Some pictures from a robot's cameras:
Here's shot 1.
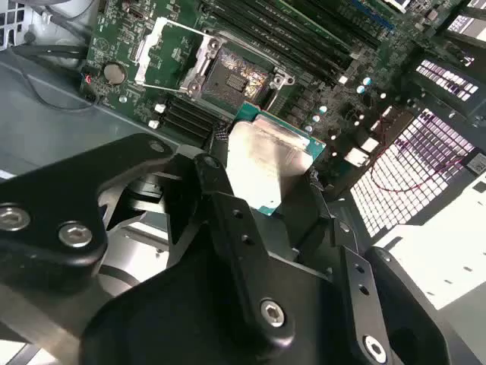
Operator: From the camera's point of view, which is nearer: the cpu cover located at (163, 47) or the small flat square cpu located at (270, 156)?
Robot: The small flat square cpu
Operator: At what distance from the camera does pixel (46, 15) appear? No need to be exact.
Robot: 29 cm
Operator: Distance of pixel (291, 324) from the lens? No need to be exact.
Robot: 6 cm
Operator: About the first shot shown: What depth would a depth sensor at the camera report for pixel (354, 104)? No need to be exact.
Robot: 32 cm
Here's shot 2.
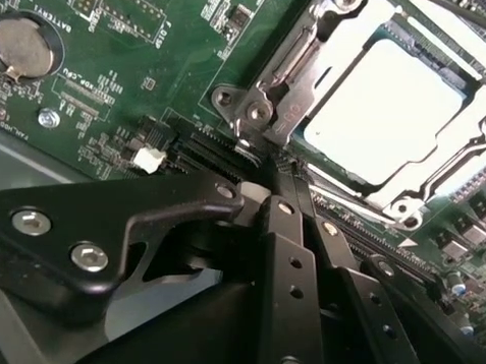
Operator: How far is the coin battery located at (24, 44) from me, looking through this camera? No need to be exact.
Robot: 14 cm
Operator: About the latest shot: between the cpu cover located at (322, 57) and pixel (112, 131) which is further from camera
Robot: Pixel (112, 131)
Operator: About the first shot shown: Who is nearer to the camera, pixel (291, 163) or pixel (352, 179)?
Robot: Pixel (291, 163)
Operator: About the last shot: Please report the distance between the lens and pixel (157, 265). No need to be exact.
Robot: 10 cm
